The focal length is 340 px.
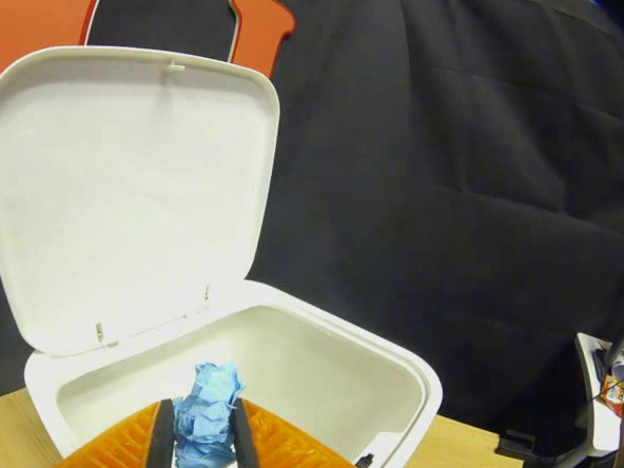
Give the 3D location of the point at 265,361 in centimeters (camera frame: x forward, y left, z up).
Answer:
(29.4, 3.8, -13.5)

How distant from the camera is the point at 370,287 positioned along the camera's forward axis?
105.1 centimetres

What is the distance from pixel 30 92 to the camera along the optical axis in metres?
0.099

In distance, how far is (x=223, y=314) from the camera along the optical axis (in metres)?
0.268

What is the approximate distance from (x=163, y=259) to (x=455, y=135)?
96.3cm

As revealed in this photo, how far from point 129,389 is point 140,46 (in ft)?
1.277

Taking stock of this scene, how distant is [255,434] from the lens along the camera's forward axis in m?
0.098

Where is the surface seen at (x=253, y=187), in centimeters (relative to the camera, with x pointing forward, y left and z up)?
(26.1, 4.5, 4.2)

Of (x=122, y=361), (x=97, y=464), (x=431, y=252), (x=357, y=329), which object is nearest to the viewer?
(x=97, y=464)

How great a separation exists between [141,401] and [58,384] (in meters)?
0.109

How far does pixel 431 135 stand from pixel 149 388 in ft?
3.284

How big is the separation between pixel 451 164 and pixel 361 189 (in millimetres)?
322

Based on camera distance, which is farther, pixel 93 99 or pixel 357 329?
pixel 357 329

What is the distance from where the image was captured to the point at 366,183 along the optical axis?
0.888m

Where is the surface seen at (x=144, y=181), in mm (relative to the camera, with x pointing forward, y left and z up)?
(177, 95, 36)

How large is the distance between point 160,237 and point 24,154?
0.110 meters

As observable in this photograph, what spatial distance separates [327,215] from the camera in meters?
0.803

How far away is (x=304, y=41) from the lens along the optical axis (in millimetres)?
574

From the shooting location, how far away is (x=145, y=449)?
0.248 ft

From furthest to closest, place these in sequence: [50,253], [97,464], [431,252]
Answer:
[431,252] → [50,253] → [97,464]

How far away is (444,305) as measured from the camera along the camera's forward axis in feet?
3.266

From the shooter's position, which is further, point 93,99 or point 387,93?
point 387,93

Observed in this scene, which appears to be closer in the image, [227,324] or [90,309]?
[90,309]
